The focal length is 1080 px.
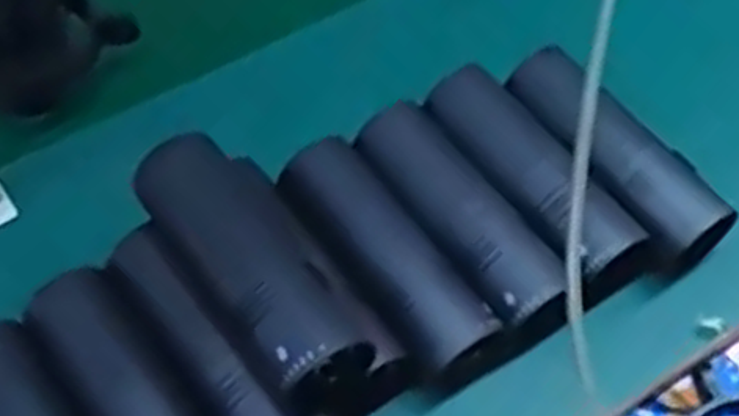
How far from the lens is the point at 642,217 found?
0.641 meters

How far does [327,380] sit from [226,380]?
60mm

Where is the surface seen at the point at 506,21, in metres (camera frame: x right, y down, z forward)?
(0.105, -0.142, 0.843)

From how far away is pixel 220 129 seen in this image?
0.757m

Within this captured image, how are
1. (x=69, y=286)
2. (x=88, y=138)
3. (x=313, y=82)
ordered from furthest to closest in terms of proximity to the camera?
(x=313, y=82) > (x=88, y=138) > (x=69, y=286)

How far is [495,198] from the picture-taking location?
650 mm

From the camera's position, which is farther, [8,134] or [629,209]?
[8,134]

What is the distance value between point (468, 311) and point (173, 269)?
165 mm

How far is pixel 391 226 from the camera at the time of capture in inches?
25.04

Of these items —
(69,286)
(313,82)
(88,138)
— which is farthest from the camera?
(313,82)

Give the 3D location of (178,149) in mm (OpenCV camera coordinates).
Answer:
(-104, -31, 585)

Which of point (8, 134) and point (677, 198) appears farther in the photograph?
point (8, 134)

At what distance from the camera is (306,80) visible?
78.6 centimetres

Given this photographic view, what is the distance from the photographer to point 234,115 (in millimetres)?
763

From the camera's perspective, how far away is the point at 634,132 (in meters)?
0.674

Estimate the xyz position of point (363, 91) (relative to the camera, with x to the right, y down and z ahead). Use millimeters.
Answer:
(-5, -86, 814)

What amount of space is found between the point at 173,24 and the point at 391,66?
222mm

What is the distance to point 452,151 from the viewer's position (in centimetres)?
67.2

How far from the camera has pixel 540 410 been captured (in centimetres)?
61.5

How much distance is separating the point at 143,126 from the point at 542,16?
1.094ft

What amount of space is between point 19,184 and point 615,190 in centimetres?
37.0

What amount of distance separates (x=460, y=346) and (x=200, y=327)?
0.463ft
